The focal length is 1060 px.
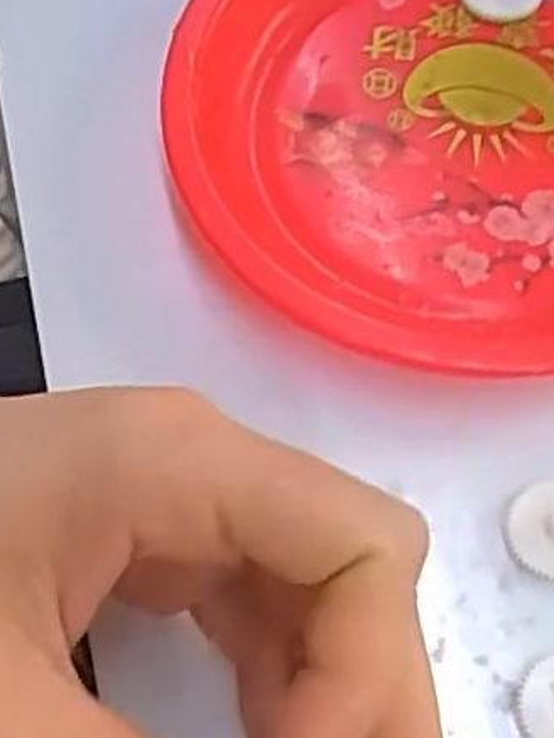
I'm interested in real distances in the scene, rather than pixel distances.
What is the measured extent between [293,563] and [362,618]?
0.014 metres

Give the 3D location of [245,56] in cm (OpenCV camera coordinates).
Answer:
(-0.8, -8.2, 27.9)

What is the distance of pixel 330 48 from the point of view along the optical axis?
0.288 meters

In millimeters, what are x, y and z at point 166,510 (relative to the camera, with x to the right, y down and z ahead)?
(-17, 22, 162)

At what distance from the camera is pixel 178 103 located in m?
0.263

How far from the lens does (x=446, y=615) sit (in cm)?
21.9

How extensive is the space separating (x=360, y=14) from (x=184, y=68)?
59 millimetres

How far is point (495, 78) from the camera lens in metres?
0.274

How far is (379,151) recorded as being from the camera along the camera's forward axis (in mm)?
268

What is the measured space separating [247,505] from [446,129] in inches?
5.64

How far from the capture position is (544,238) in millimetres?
254

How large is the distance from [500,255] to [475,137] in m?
0.034

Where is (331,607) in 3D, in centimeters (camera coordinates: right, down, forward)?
(0.8, 3.6, 16.0)

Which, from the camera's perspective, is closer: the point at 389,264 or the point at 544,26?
the point at 389,264

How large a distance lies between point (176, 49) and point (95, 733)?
0.170m

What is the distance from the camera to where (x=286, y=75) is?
28.5cm

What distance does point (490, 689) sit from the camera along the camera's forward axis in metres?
0.211

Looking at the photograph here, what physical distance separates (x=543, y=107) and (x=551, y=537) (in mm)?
113

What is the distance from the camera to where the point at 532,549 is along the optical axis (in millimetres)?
221
